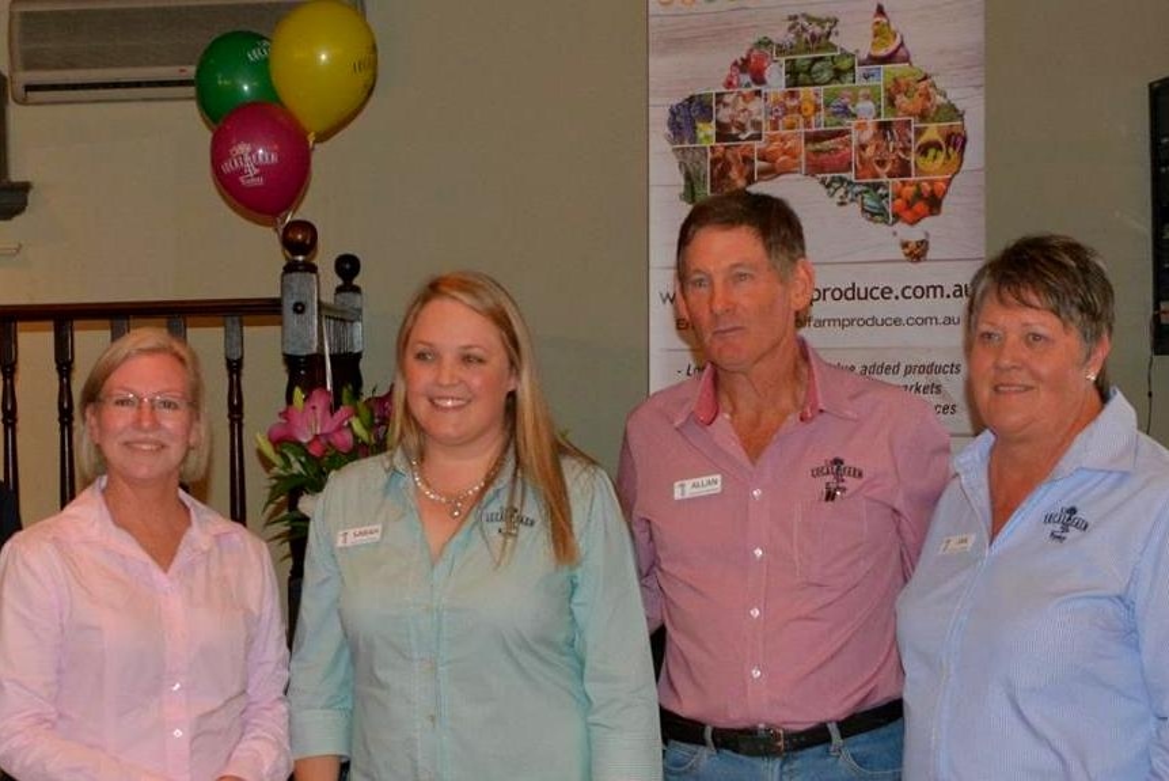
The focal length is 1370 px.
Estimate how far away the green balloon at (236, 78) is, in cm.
452.0
